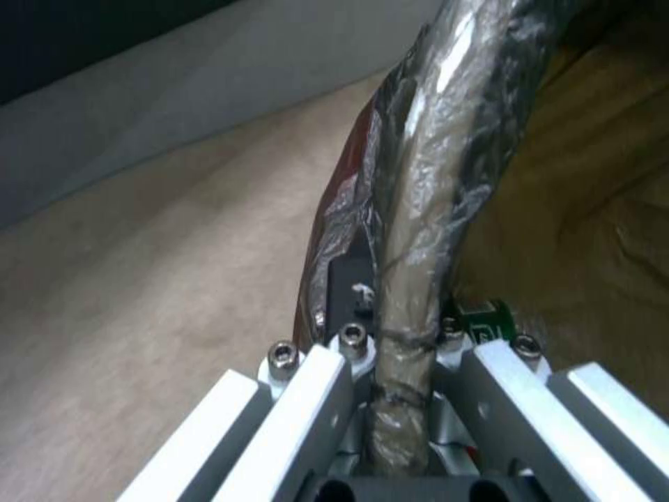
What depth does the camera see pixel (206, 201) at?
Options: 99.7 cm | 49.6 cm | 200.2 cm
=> 49.6 cm
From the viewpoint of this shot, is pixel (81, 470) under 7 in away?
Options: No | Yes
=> No
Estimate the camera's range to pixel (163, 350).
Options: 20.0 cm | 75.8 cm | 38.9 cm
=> 38.9 cm
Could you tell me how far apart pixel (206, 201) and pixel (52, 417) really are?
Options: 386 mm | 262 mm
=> 262 mm
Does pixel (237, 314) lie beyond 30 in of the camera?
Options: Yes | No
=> No
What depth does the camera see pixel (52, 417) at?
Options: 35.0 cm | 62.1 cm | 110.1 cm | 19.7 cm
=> 35.0 cm
